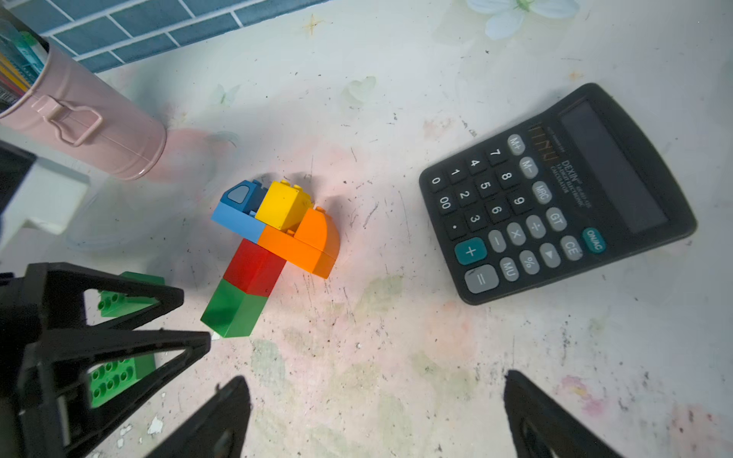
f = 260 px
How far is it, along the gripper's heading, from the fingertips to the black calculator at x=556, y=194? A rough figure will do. Approximately 0.13 metres
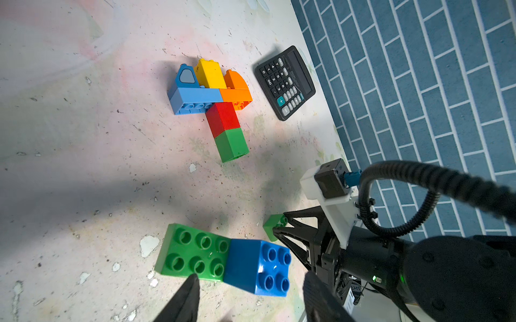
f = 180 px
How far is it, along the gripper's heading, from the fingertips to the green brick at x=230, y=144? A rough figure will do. Approximately 0.18 metres
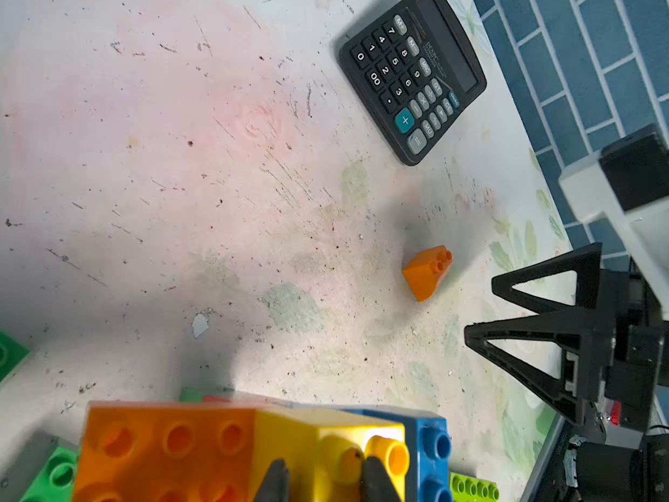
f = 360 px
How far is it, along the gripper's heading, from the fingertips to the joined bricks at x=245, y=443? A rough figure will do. Approximately 0.01 metres
